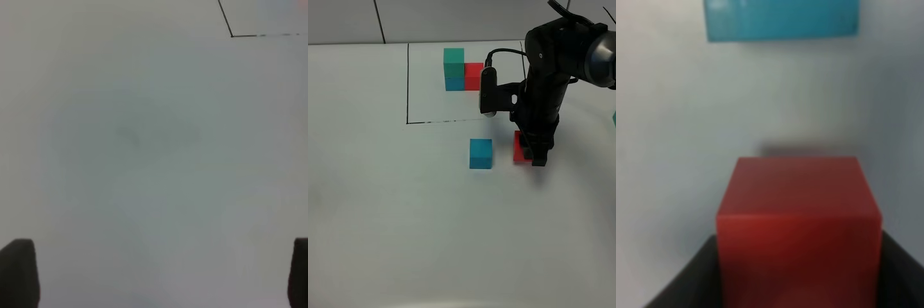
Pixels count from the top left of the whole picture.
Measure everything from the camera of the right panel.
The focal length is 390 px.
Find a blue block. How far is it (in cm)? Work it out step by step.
Position in the image: (782, 18)
Endpoints: (705, 20), (858, 20)
Apparent span = 858 - 705 = 153 px
Actual span ≈ 4.2 cm
Distance from the camera = focal length · actual span / apparent span = 390 · 4.2 / 153 = 10.7 cm
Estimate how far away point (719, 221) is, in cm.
10.6
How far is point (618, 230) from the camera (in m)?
0.169
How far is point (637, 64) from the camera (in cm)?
14.6
